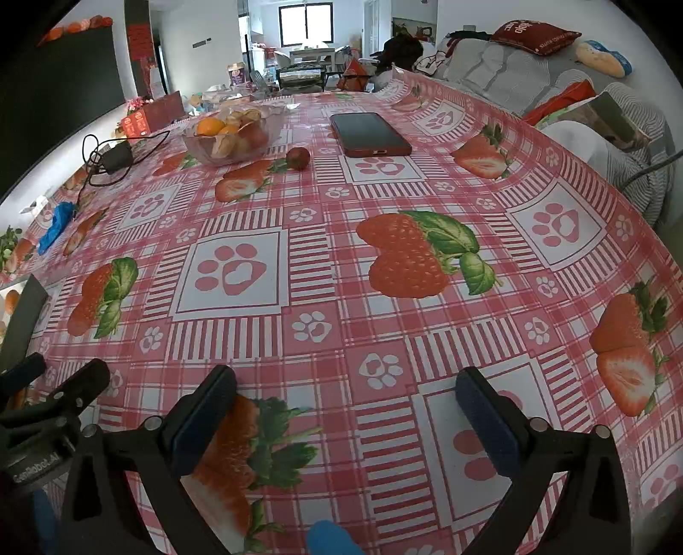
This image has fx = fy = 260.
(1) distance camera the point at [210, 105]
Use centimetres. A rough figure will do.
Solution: 73 cm from the camera.
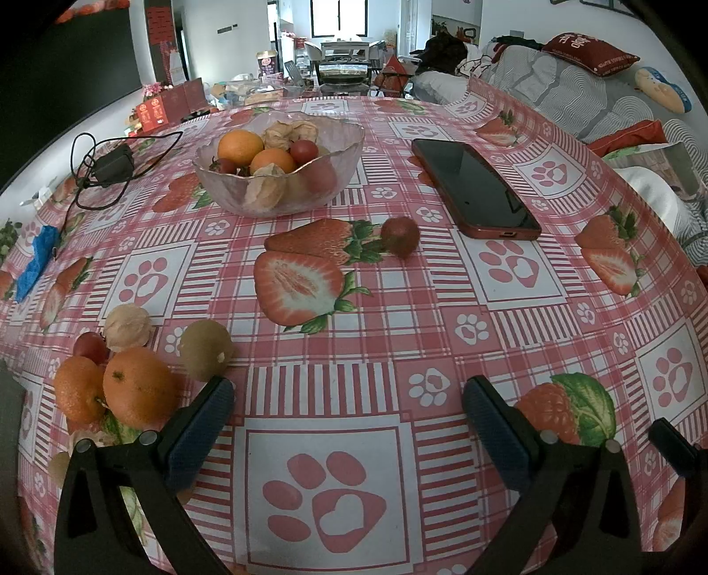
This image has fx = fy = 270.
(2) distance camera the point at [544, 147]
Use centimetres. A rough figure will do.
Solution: 22 cm from the camera.
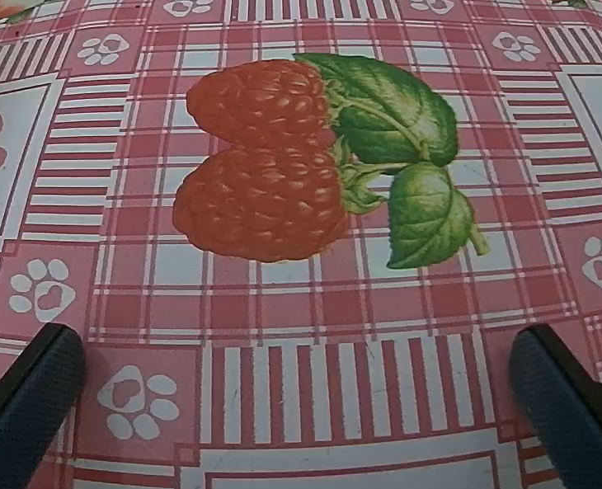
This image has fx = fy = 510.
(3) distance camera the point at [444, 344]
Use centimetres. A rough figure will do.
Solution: 12 cm from the camera.
